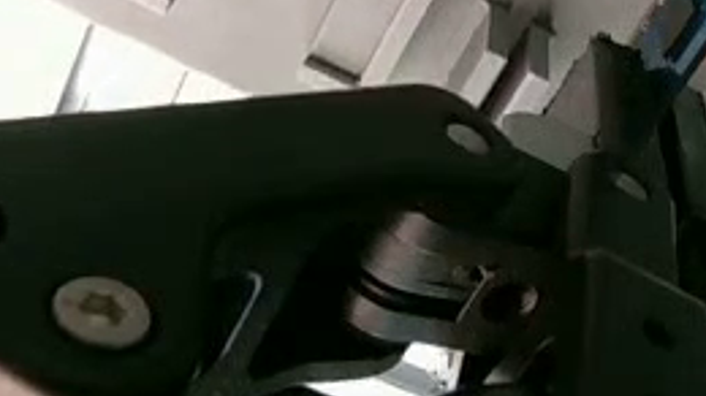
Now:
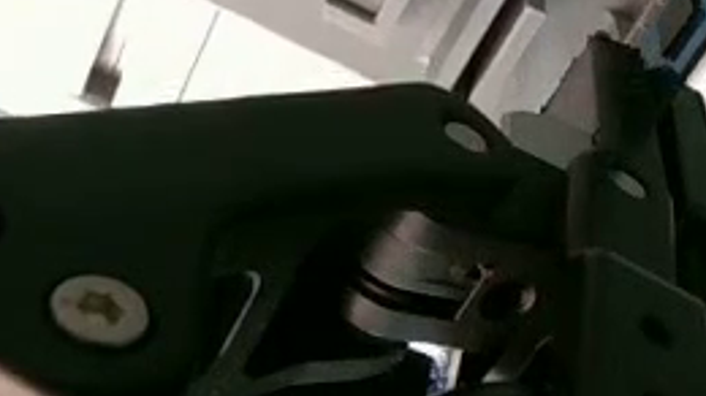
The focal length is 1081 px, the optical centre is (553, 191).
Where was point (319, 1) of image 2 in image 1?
[296, 62]
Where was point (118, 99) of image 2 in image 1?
hidden
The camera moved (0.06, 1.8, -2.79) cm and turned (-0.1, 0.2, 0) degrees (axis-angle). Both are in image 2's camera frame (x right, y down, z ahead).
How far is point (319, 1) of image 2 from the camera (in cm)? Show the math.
In image 1: (296, 62)
Lens distortion: small
With the camera's turn undone = (296, 62) rotated by (0.1, -0.2, 0) degrees = (292, 60)
Disparity in y = 60 − 1 = 59 px
Pixels from centre = 60 − 191 = -131 px
Depth = (focal length × move down − pixels from centre × move ahead) ÷ disparity = (1081 × 1.8 − (-131) × (-2.79)) ÷ 59 = (1945.8 − 365.49) ÷ 59 = 1580.31 ÷ 59 = 26.8 cm
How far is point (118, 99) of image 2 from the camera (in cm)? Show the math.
In image 1: hidden, so can't triangulate
Depth by eye ≈ 29.9 cm
